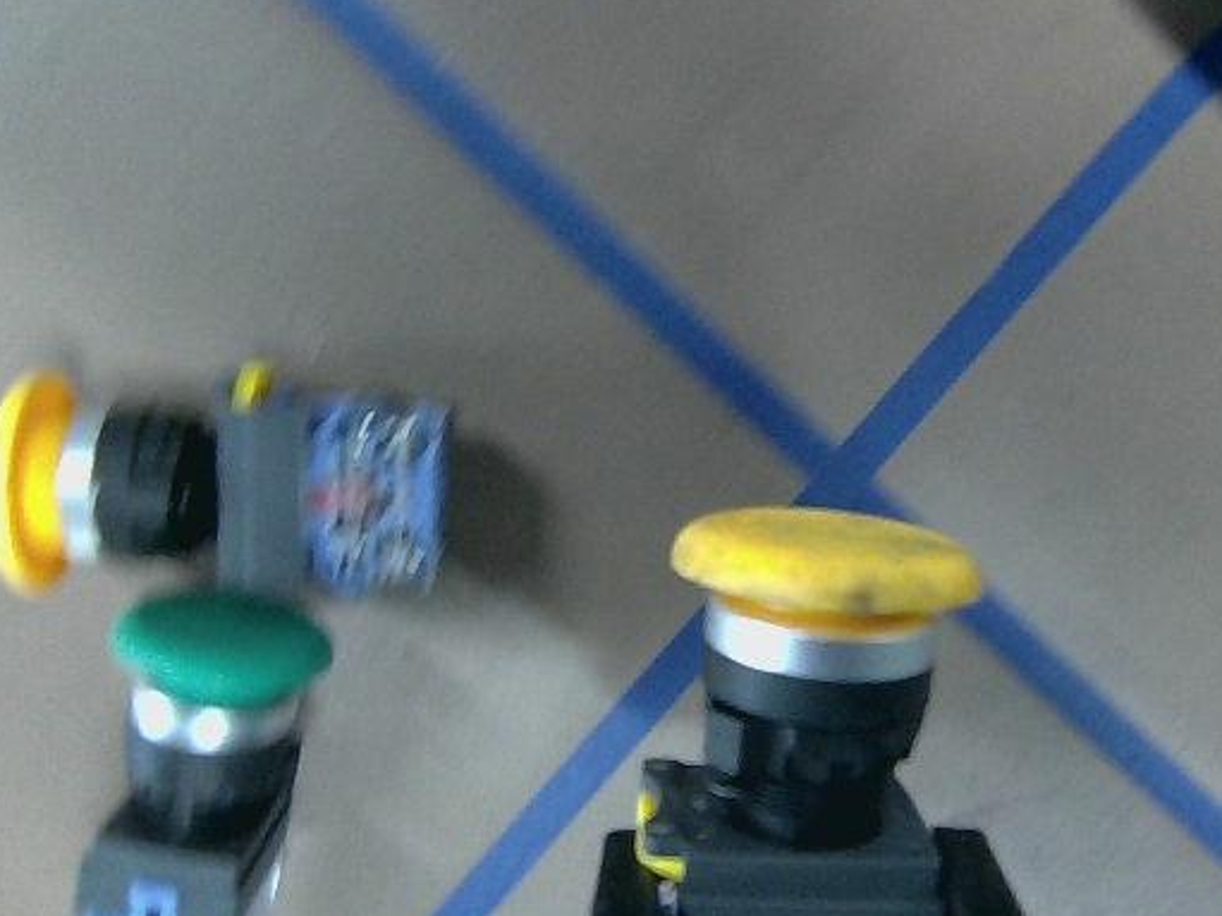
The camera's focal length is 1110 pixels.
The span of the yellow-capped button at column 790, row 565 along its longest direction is 4.0 cm.
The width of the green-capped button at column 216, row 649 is 2.0 cm.
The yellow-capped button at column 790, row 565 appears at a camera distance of 13.4 cm.
